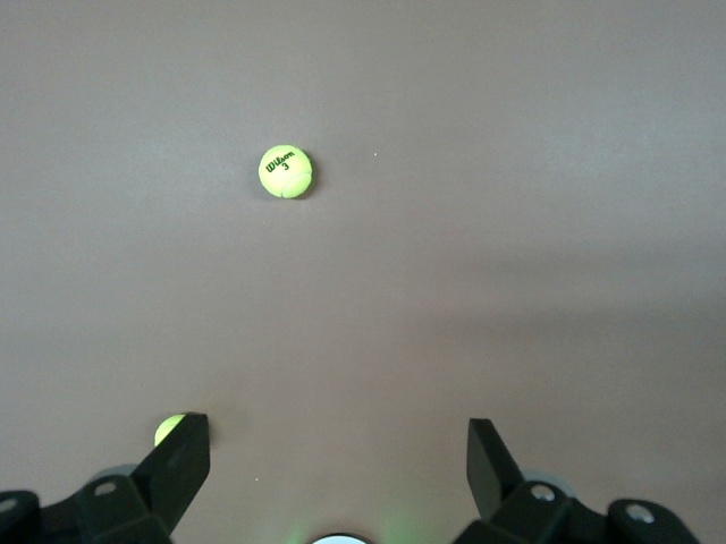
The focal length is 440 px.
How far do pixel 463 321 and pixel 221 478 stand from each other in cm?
45.4

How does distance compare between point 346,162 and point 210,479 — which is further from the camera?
point 210,479

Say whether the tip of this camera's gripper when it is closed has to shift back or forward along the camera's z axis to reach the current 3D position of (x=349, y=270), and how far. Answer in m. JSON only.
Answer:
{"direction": "forward", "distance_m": 0.472}

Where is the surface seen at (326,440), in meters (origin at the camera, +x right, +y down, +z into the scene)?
(-0.063, 0.253, 0.680)

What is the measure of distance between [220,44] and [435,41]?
0.946ft

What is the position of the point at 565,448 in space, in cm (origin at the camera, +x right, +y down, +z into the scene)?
(30.9, 26.6, 67.8)

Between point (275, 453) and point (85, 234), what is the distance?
43.3 centimetres

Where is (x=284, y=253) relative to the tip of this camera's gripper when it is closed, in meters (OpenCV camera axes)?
(-0.108, -0.096, 0.469)

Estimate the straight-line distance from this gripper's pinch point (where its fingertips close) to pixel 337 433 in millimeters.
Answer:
545

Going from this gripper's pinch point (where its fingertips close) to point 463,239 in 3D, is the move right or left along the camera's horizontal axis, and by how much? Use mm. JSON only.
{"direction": "right", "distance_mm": 148}

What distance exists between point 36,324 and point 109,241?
0.571ft

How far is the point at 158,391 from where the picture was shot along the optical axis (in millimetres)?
669

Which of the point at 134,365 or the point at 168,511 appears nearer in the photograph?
the point at 168,511

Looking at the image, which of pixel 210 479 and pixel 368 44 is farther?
pixel 210 479

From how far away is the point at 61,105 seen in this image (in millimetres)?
602

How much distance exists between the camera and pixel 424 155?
60.9cm

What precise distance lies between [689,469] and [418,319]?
1.616 feet

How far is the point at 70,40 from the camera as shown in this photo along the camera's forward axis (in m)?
0.588

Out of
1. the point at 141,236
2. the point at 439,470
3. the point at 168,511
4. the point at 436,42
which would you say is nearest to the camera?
the point at 168,511

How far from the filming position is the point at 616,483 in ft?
2.251

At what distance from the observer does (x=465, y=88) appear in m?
0.594

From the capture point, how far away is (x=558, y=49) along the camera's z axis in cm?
58.5

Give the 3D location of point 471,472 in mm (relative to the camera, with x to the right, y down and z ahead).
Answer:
(40, 74, 166)

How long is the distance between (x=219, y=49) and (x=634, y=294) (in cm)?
67.9

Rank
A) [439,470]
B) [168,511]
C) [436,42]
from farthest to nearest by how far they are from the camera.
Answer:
[439,470], [436,42], [168,511]

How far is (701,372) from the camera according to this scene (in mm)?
657

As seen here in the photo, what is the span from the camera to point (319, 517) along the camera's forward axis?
0.702 m
